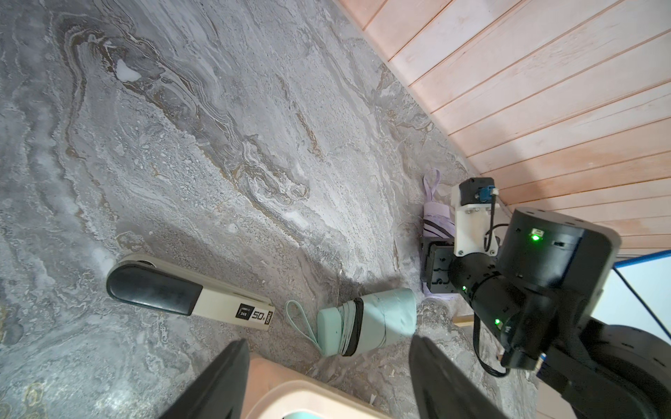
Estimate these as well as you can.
The gripper needs to line up with the strap at x=430, y=189; what side-to-side move does that take? Give it in millimetres. No need to be exact. Answer in JSON. Positive means right.
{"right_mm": 194}
Say the depth of the strap at x=430, y=189. Give it in millimetres. No need to be exact. Answer in JSON.
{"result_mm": 453}
